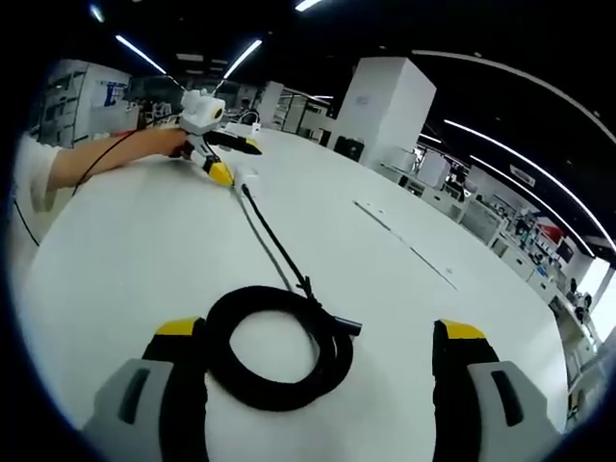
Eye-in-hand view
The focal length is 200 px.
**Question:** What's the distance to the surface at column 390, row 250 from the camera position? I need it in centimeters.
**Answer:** 30 centimeters

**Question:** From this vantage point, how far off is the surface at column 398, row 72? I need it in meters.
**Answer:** 2.15 meters

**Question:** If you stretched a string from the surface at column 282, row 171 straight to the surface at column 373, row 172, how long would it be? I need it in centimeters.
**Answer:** 74 centimeters

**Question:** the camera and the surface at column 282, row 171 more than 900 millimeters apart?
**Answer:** no

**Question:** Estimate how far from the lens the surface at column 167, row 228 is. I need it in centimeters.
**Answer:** 18 centimeters

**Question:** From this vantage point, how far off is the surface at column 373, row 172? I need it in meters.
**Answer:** 1.08 meters

